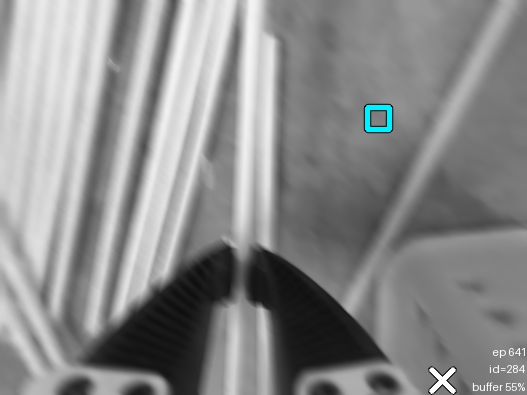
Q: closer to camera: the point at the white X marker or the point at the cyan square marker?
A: the point at the white X marker
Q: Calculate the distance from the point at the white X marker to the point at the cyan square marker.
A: 9.1 centimeters
